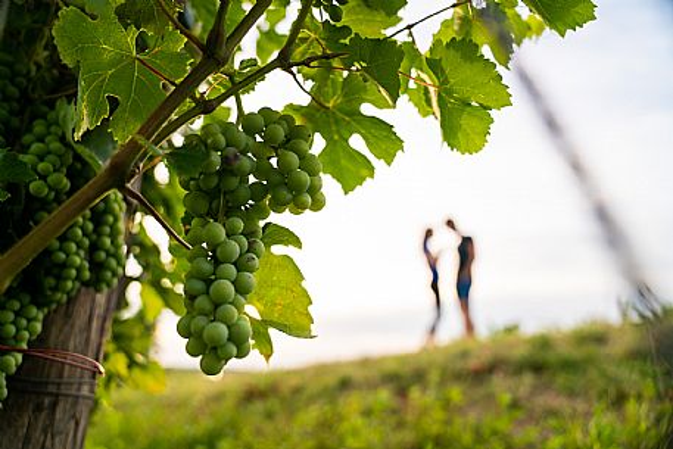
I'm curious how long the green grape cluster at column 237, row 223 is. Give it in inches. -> approx. 7.0 inches
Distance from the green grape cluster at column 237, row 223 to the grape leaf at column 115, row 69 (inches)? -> approx. 5.8 inches
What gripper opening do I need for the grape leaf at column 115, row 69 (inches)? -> approx. 3.9 inches
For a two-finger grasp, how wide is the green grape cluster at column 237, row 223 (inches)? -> approx. 3.5 inches
